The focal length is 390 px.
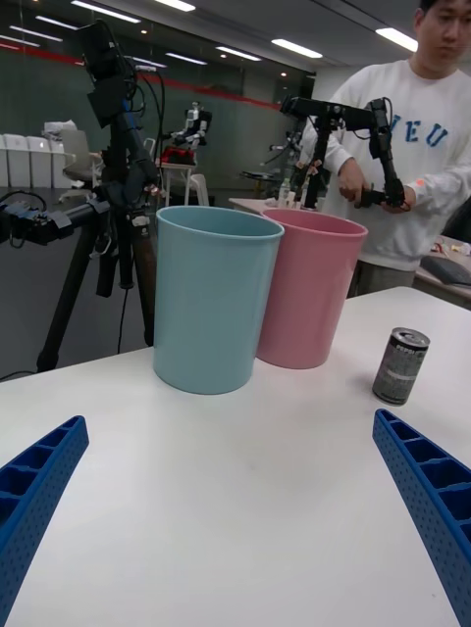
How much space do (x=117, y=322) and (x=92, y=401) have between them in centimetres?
174.9

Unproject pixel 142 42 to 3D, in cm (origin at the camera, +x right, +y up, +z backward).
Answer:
(-105.7, 316.6, -442.0)

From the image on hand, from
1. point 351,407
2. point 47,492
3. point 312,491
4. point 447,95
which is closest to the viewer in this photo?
point 47,492

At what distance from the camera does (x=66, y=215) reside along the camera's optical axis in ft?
1.78

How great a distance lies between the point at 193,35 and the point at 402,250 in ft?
15.29

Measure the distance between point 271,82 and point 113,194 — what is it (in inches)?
217.72

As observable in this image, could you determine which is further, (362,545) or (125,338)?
(125,338)

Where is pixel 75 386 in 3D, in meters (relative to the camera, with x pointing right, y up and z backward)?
(-0.191, -0.085, -0.461)

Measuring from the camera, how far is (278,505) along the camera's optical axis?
0.35 m

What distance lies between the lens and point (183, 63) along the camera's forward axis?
467.2 centimetres

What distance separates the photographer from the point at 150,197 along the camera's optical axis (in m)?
0.64

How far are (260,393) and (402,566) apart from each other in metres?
0.24

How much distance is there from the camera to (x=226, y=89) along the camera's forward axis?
4.99 meters

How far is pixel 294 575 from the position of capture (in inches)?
11.88

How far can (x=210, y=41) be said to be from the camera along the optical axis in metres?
4.60

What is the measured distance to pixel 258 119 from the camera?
17.307 ft

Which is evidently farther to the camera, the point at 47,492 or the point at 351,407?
the point at 351,407

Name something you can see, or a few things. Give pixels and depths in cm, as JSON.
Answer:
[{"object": "can", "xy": [400, 365], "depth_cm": 50.8}, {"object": "pink bin", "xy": [309, 289], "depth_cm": 51.8}]
